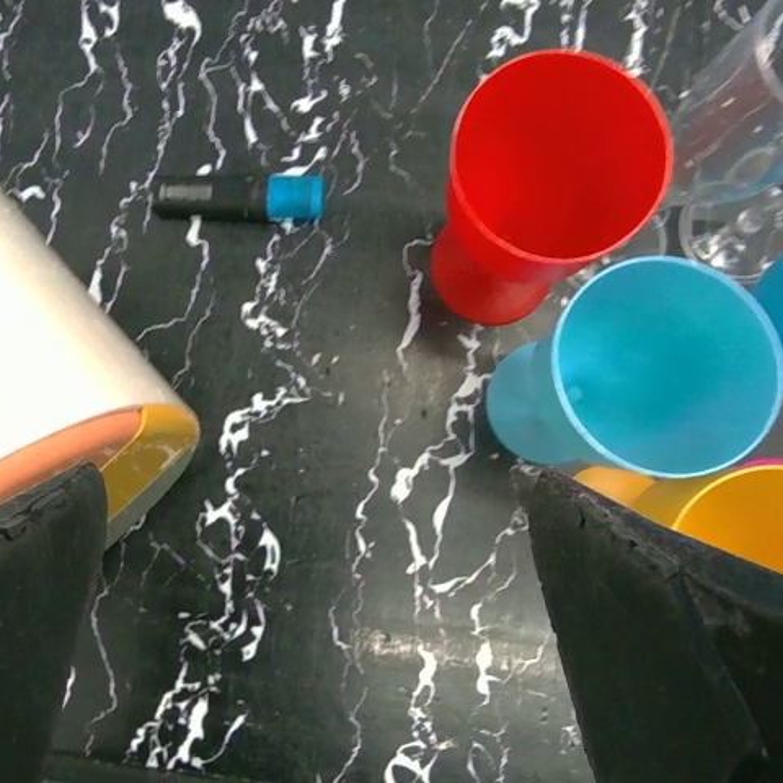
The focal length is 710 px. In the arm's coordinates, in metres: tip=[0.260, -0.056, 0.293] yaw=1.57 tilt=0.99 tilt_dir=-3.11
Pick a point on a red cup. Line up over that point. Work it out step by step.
Red cup: pixel (561, 131)
Spot straight below the gripper: (339, 480)
Offset right in the image ≈ 0.099 m
Offset up in the image ≈ 0.150 m
Image right, in the arm's axes = (cos(yaw), sin(yaw)) = (cos(1.57), sin(1.57)) = (0.001, 1.000)
Image up, in the arm's axes = (-sin(yaw), cos(yaw)) = (-1.000, 0.001)
Move = offset right × image right + offset up × image up = 0.099 × (0.001, 1.000) + 0.150 × (-1.000, 0.001) = (-0.150, 0.099) m
Target = tip + move = (0.260, -0.056) + (-0.150, 0.099) = (0.110, 0.043) m
Length of the move = √((-0.150)² + 0.099²) = 0.180 m
Lined up before the move (within 0.02 m)? 0.180 ≥ 0.02, so no
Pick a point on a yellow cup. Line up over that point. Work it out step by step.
Yellow cup: pixel (778, 514)
Spot straight below the gripper: (339, 480)
Offset right in the image ≈ 0.183 m
Offset up in the image ≈ -0.014 m
Image right, in the arm's axes = (cos(yaw), sin(yaw)) = (cos(1.57), sin(1.57)) = (0.001, 1.000)
Image up, in the arm's axes = (-sin(yaw), cos(yaw)) = (-1.000, 0.001)
Move = offset right × image right + offset up × image up = 0.183 × (0.001, 1.000) + (-0.014) × (-1.000, 0.001) = (0.014, 0.183) m
Target = tip + move = (0.260, -0.056) + (0.014, 0.183) = (0.274, 0.127) m
Length of the move = √(0.014² + 0.183²) = 0.184 m
Lined up before the move (within 0.02 m)? 0.184 ≥ 0.02, so no
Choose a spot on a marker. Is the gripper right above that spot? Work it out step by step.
Marker: pixel (235, 196)
Spot straight below the gripper: (339, 480)
Offset right in the image ≈ -0.063 m
Offset up in the image ≈ 0.171 m
Image right, in the arm's axes = (cos(yaw), sin(yaw)) = (cos(1.57), sin(1.57)) = (0.001, 1.000)
Image up, in the arm's axes = (-sin(yaw), cos(yaw)) = (-1.000, 0.001)
Move = offset right × image right + offset up × image up = -0.063 × (0.001, 1.000) + 0.171 × (-1.000, 0.001) = (-0.171, -0.063) m
Target = tip + move = (0.260, -0.056) + (-0.171, -0.063) = (0.089, -0.119) m
Length of the move = √((-0.171)² + (-0.063)²) = 0.182 m
Lined up (within 0.02 m)? 0.182 ≥ 0.02, so no
